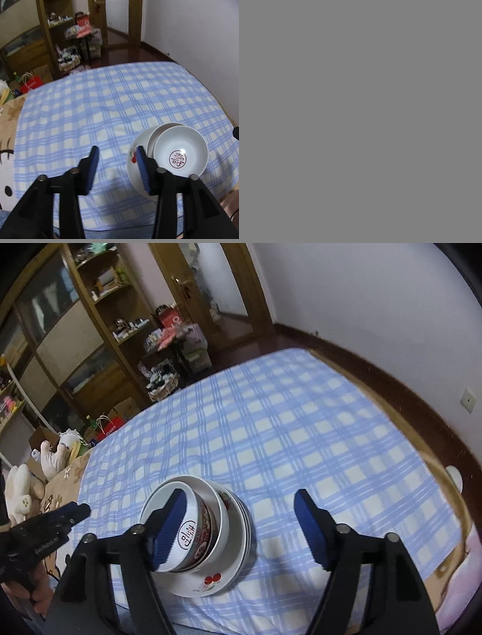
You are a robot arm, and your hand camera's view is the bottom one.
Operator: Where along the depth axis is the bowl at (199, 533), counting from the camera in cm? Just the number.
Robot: 16.9
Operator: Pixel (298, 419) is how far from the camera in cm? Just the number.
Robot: 33.6
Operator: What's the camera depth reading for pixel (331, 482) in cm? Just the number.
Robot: 24.1
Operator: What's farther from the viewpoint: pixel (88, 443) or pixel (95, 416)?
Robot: pixel (95, 416)
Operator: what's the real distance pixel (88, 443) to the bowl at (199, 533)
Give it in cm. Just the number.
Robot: 136.1
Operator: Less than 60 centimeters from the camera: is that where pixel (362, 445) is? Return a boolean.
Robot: True
